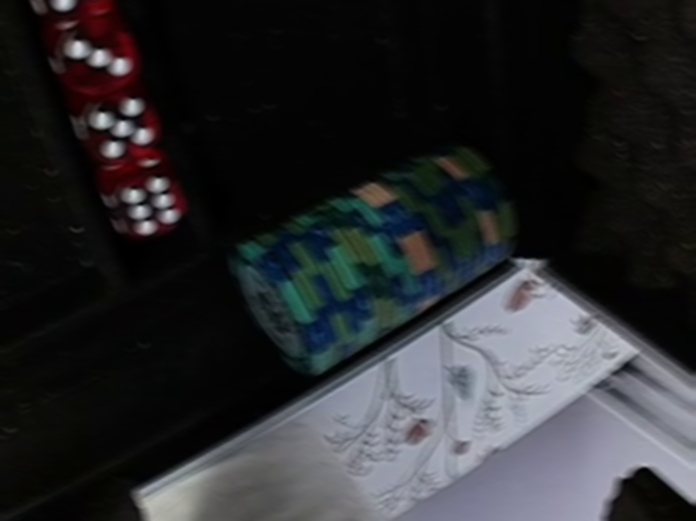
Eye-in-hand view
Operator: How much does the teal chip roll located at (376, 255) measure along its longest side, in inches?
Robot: 2.9 inches
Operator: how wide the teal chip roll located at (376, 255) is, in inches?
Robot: 1.4 inches
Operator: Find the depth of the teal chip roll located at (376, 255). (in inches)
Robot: 6.3 inches
